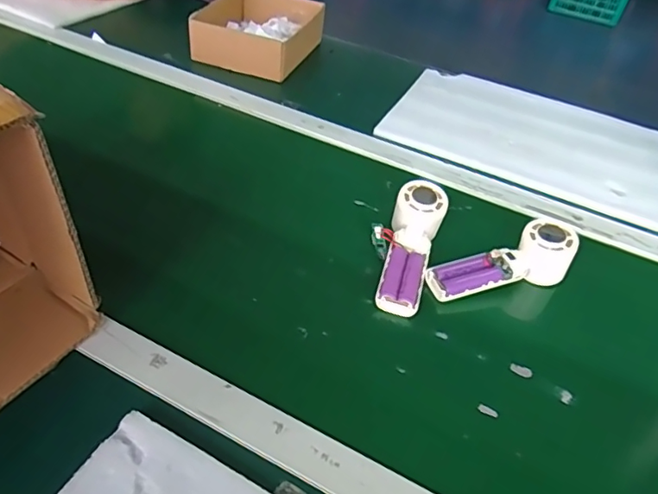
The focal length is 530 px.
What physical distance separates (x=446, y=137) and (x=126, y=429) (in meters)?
0.592

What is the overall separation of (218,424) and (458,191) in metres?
0.431

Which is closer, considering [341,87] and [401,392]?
[401,392]

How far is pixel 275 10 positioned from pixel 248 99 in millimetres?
277

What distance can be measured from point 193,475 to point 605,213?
0.597m

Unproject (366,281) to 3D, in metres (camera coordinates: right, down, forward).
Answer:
(0.041, 0.038, 0.576)

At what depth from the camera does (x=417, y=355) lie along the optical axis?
51.6 cm

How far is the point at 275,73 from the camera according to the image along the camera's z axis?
851mm

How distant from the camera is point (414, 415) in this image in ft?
1.544

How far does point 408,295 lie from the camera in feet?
1.784

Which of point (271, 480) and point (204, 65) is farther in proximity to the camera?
point (204, 65)

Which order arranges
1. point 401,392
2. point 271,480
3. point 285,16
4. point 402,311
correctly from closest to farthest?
1. point 271,480
2. point 401,392
3. point 402,311
4. point 285,16

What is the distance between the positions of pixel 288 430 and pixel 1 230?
1.172ft

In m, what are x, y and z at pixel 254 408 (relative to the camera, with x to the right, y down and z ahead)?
(-0.063, 0.136, 0.450)

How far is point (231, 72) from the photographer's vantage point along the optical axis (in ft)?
2.969

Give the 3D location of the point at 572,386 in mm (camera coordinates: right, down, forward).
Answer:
(229, 131, 510)

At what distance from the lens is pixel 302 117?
794 millimetres

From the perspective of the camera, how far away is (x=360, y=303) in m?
0.555

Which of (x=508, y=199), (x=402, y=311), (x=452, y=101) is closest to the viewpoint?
(x=402, y=311)

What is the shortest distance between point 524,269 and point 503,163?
0.240 metres

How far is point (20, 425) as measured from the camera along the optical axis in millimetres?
413

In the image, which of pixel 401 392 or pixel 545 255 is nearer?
pixel 401 392

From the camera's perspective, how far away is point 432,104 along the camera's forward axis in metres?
0.855
